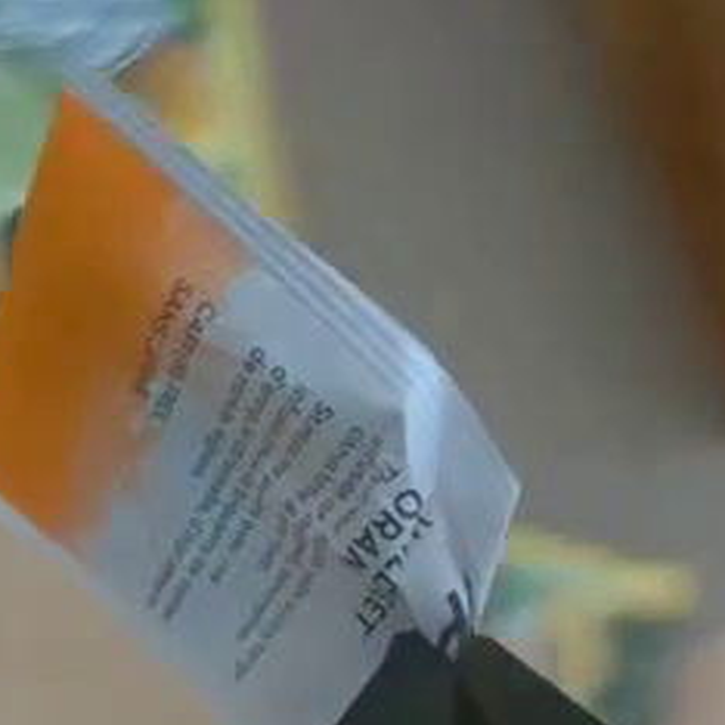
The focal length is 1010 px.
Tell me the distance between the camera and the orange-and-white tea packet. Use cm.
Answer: 10.2 cm
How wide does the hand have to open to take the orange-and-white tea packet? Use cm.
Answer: 5.7 cm
